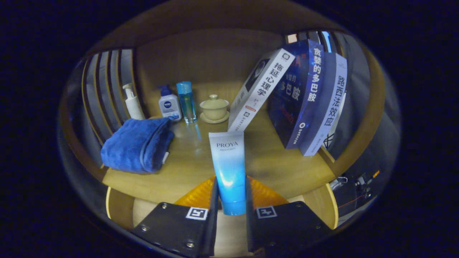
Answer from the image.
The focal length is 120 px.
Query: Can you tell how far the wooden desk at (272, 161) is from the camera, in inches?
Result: I'd estimate 8.3 inches.
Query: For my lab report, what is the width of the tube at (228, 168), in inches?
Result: It measures about 1.3 inches.
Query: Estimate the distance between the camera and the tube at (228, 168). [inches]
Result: It's 4.7 inches away.
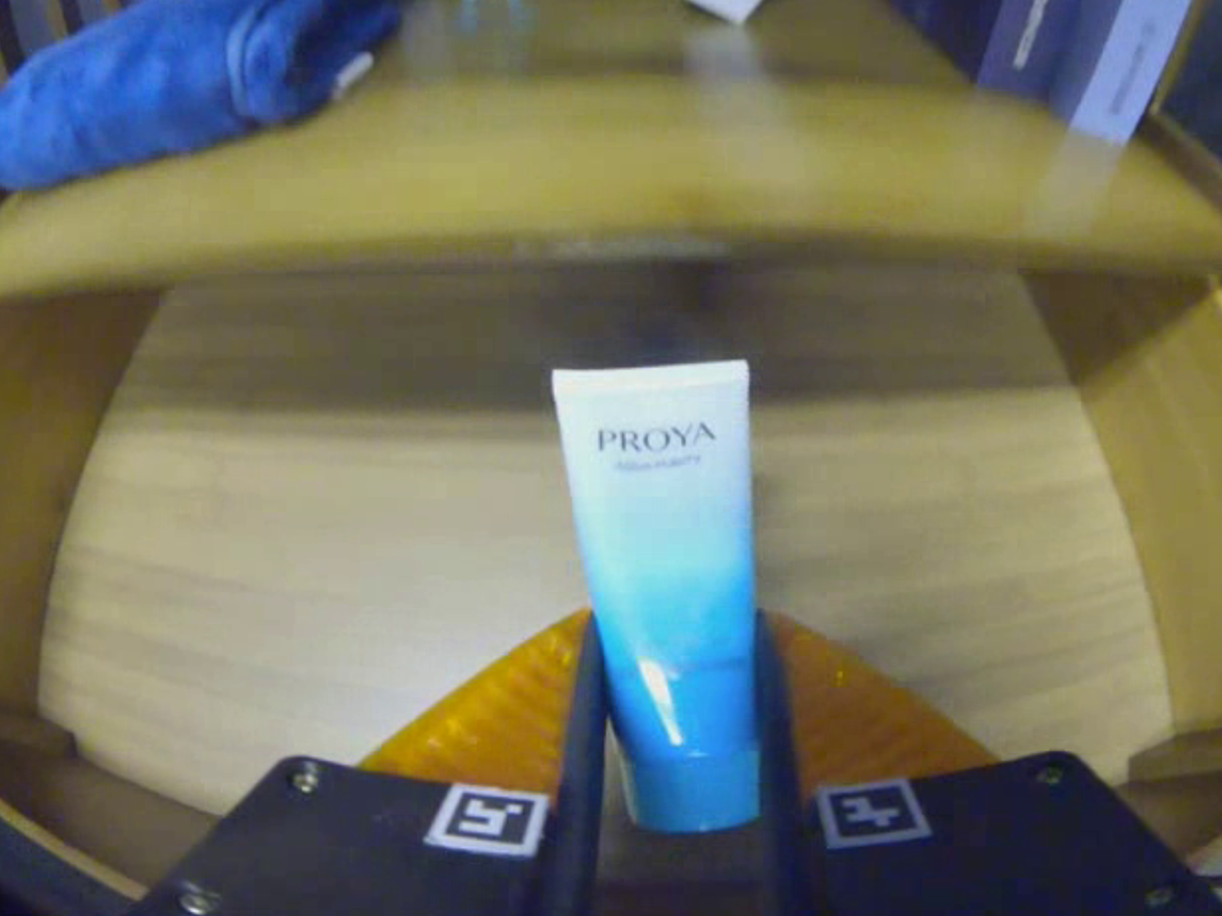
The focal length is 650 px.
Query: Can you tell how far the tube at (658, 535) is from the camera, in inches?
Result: I'd estimate 4.8 inches.
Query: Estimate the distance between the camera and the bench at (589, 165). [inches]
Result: It's 6.8 inches away.
